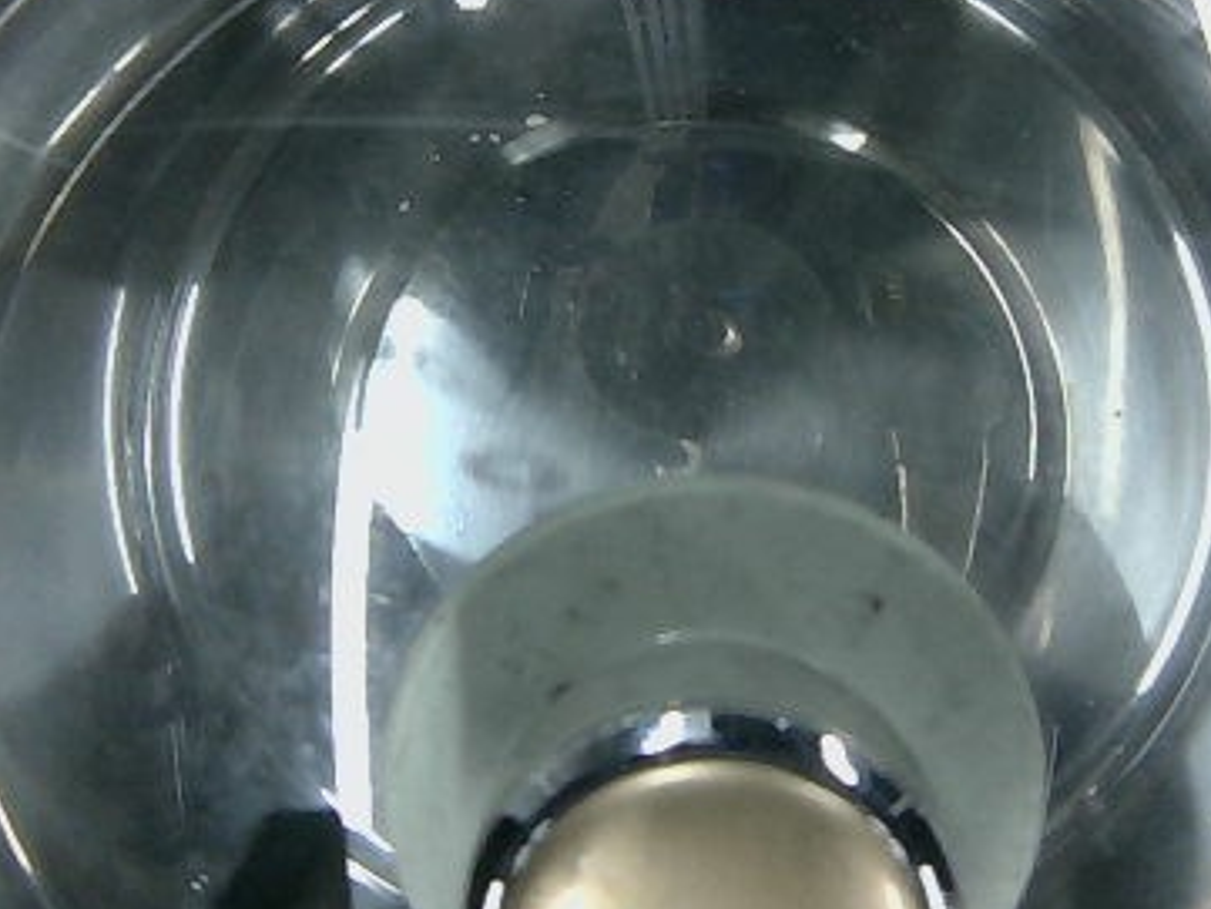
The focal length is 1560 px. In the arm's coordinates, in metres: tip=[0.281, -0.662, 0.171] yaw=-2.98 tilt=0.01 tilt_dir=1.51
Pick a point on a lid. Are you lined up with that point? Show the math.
Lid: pixel (1051, 290)
Going straight down, the gripper lands at: (812, 833)
Gap right in the image ≈ 0.050 m
Gap up in the image ≈ 0.038 m
Image right, in the arm's axes = (cos(yaw), sin(yaw)) = (cos(-2.98), sin(-2.98)) = (-0.987, -0.161)
Image up, in the arm's axes = (-sin(yaw), cos(yaw)) = (0.161, -0.987)
Move = gap right * image right + gap up * image up = 0.050 * (-0.987, -0.161) + 0.038 * (0.161, -0.987) = (-0.043, -0.046) m
Goal = tip + move = (0.281, -0.662) + (-0.043, -0.046) = (0.238, -0.708) m
Distance to move = sqrt((-0.043)^2 + (-0.046)^2) = 0.063 m
Lined up (within 0.02 m)? 0.063 >= 0.02, so no
